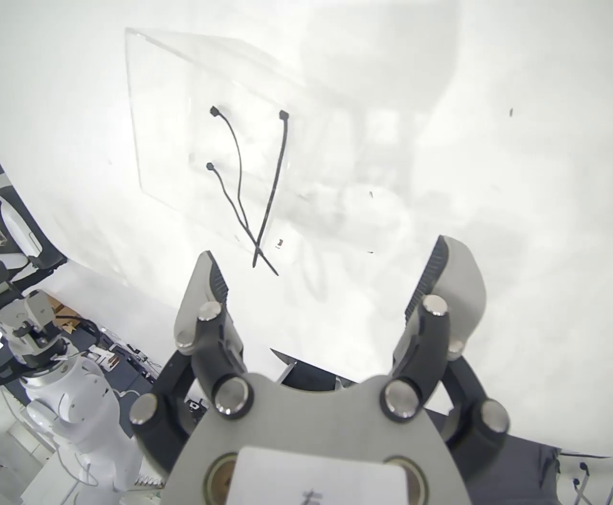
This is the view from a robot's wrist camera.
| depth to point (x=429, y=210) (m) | 0.137 |
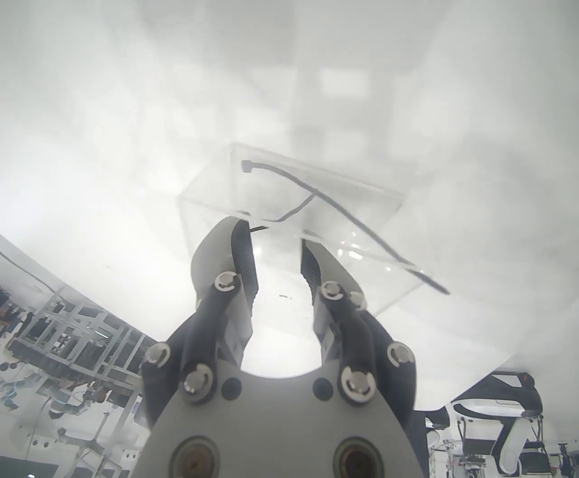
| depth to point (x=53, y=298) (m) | 2.558 |
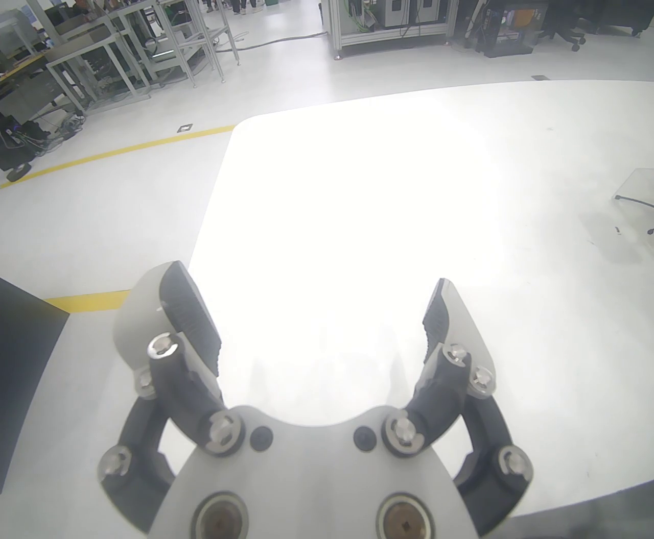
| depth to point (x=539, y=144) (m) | 0.333 |
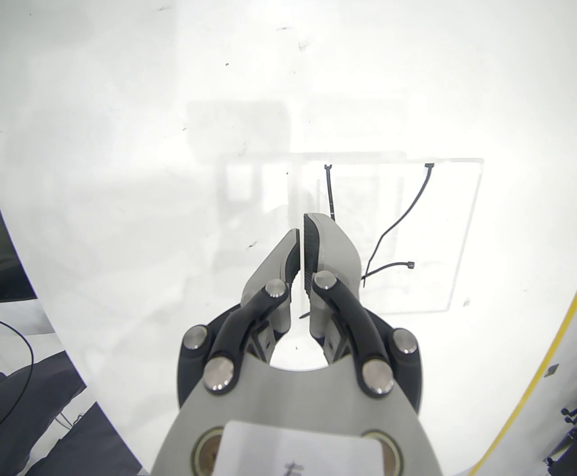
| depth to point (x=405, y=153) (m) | 0.164 |
